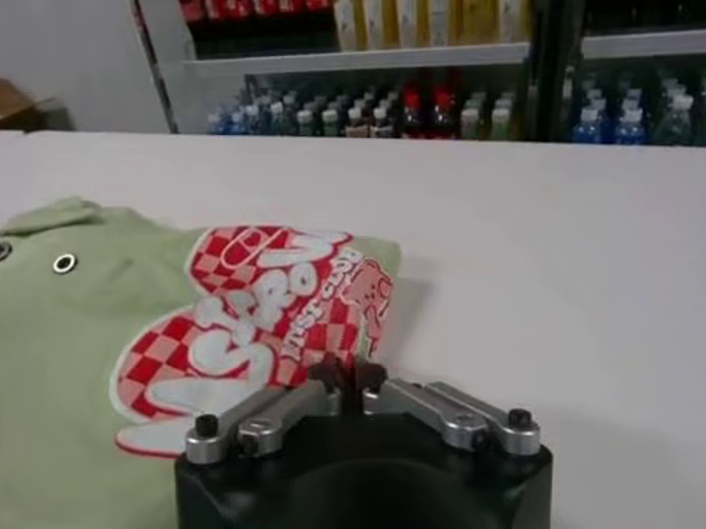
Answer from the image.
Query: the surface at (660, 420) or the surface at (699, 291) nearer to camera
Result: The surface at (660, 420).
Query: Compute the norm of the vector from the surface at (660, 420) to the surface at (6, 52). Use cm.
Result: Roughly 304 cm.
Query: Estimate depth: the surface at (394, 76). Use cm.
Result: Roughly 136 cm.
